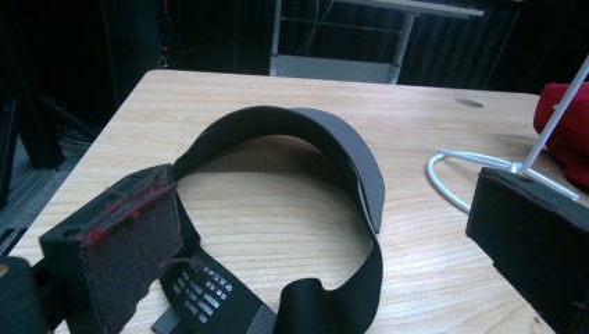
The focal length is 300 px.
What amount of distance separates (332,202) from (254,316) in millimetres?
122

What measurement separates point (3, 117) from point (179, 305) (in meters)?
1.284

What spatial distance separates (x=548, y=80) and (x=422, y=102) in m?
1.234

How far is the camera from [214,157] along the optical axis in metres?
0.278

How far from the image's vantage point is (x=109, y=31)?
43.10 inches

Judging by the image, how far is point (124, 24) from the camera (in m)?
1.151

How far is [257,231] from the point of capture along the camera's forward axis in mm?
207

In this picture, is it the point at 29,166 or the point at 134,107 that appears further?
the point at 29,166

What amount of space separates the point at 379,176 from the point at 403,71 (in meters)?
2.335

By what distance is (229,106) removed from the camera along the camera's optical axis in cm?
39.2

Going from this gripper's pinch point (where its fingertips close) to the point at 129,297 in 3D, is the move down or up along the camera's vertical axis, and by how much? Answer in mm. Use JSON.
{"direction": "down", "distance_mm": 21}

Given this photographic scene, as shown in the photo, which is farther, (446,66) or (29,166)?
(446,66)

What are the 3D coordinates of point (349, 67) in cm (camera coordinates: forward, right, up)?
(182.0, 33.0, 60.4)

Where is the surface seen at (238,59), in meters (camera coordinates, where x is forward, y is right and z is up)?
(1.604, -0.301, 0.577)

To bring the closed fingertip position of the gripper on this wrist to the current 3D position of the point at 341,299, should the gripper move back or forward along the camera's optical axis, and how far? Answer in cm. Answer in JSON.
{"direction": "forward", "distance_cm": 3.9}

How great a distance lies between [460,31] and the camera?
7.308ft

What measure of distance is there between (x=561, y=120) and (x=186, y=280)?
0.402 m

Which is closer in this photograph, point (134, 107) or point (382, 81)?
point (134, 107)

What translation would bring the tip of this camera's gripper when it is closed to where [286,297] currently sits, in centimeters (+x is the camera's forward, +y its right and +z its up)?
(2.2, -1.3, -5.1)

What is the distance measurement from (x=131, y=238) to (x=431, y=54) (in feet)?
8.664

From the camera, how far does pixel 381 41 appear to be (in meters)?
2.066

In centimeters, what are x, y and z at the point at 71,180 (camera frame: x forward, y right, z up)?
(22.8, -17.0, -1.0)

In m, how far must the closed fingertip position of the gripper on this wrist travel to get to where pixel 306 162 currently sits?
0.180

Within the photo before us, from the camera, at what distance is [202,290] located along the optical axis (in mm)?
145

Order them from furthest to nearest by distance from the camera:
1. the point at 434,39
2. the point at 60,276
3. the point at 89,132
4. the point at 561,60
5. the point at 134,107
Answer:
1. the point at 434,39
2. the point at 561,60
3. the point at 89,132
4. the point at 134,107
5. the point at 60,276

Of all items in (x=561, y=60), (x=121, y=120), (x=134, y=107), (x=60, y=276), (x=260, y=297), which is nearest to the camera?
(x=60, y=276)

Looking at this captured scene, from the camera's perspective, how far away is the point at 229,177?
10.10 inches
